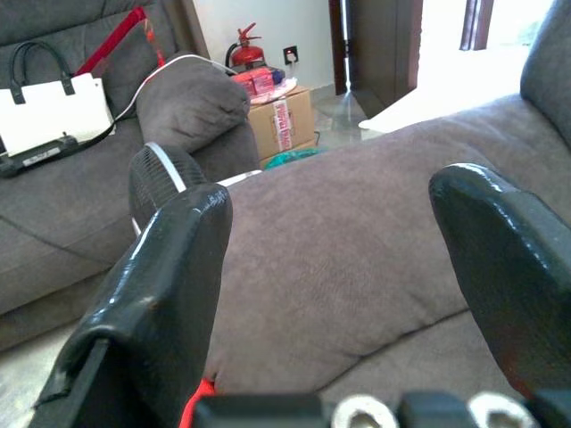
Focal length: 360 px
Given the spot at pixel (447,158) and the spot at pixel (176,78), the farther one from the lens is the spot at pixel (176,78).
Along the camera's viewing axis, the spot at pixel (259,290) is 38 cm out.
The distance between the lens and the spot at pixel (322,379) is 38 cm.
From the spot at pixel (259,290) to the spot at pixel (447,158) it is 30 cm.
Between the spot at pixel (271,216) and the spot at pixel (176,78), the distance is 70 cm.
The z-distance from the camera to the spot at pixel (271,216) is 42 cm.
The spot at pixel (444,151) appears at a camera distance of 49 cm.
